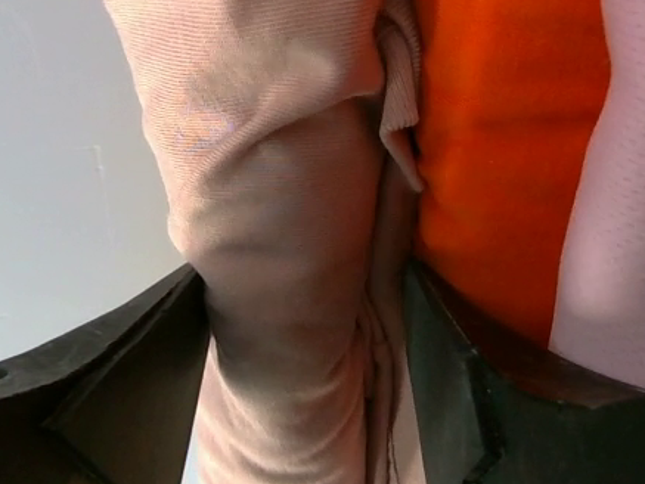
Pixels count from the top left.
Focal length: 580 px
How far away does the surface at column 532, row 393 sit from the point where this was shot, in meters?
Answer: It's roughly 0.07 m from the lens.
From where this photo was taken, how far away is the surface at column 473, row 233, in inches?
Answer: 4 in from the camera.
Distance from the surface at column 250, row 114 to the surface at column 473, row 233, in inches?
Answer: About 2 in.
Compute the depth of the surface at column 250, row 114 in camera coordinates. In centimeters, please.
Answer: It's about 11 cm away.
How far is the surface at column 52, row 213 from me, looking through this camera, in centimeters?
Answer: The depth is 21 cm.
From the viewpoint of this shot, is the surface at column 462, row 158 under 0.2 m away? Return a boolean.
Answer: True
